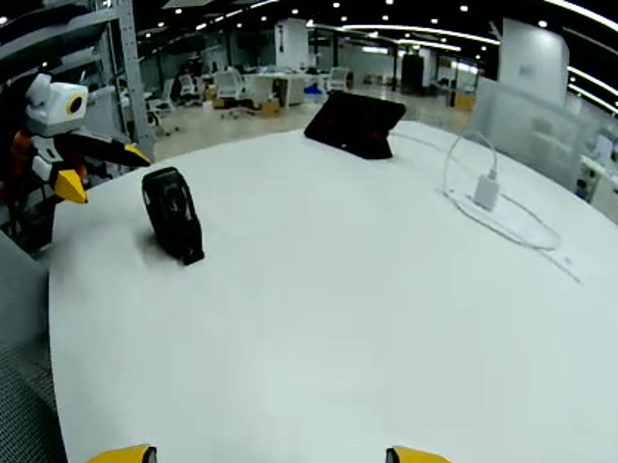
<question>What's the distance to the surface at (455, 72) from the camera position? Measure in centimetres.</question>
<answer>The surface at (455, 72) lies at roughly 465.5cm from the camera.</answer>
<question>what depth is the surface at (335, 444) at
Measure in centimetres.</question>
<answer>The distance from the camera to the surface at (335, 444) is 15.4cm.</answer>
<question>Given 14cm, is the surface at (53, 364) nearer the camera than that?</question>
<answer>no</answer>
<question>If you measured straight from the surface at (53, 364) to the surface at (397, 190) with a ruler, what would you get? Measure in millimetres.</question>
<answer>distance from the surface at (53, 364) to the surface at (397, 190) is roughly 466mm</answer>
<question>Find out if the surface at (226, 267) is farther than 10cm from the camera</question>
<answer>yes</answer>
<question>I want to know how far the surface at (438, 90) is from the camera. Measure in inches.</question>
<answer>Along the camera's viewing axis, the surface at (438, 90) is 196.5in out.</answer>
